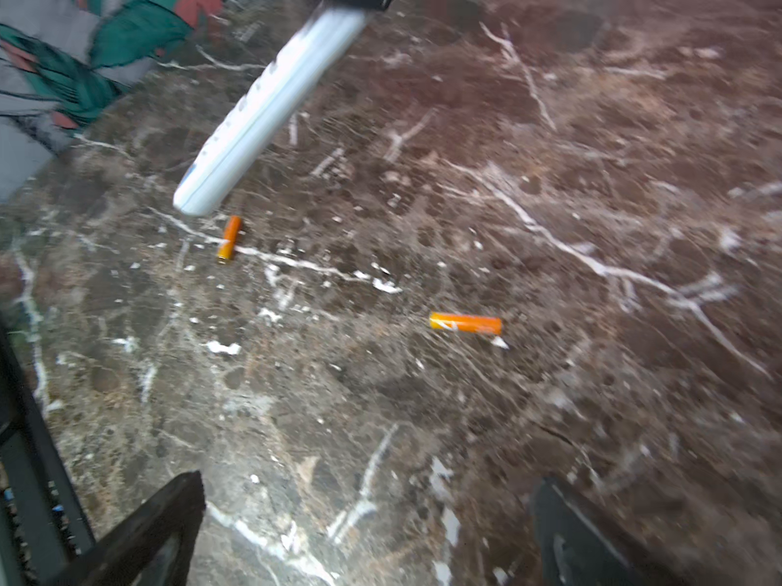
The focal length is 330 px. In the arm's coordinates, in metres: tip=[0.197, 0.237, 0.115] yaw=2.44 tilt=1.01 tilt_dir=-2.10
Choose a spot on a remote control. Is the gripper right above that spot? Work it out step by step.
Remote control: pixel (265, 106)
Spot straight below the gripper: (411, 497)
Gap right in the picture: about -0.044 m
Gap up in the picture: about 0.164 m
Picture right, in the arm's axes = (cos(yaw), sin(yaw)) = (cos(2.44), sin(2.44)) = (-0.764, 0.645)
Picture up, in the arm's axes = (-sin(yaw), cos(yaw)) = (-0.645, -0.764)
Move = gap right * picture right + gap up * picture up = -0.044 * (-0.764, 0.645) + 0.164 * (-0.645, -0.764) = (-0.072, -0.154) m
New position = tip + move = (0.197, 0.237) + (-0.072, -0.154) = (0.125, 0.083) m
Length of the move = sqrt((-0.072)^2 + (-0.154)^2) = 0.170 m
Lined up (within 0.02 m)? 0.170 >= 0.02, so no
